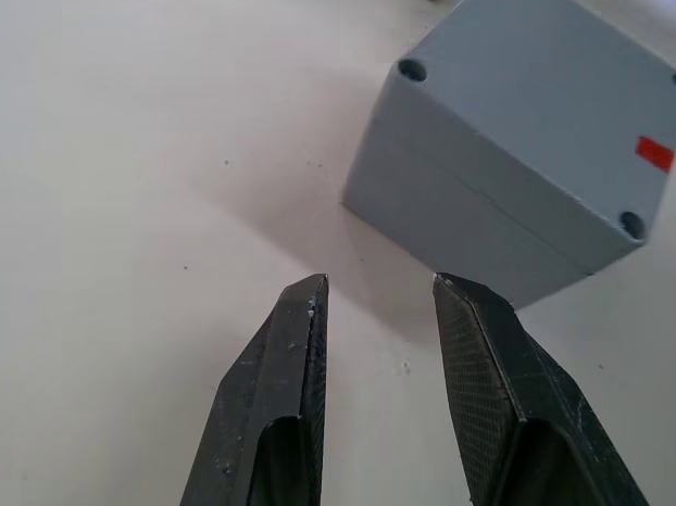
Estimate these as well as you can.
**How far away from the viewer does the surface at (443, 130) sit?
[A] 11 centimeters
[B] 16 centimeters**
A

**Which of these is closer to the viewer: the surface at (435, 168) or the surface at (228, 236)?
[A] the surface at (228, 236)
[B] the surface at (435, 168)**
B

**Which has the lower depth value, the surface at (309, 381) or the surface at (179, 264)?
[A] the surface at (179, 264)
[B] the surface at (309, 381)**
B

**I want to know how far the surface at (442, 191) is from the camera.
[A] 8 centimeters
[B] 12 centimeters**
B

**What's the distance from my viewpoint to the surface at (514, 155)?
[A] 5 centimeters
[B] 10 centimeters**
B

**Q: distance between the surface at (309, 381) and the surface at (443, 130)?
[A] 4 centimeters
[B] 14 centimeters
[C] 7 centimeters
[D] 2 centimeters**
C

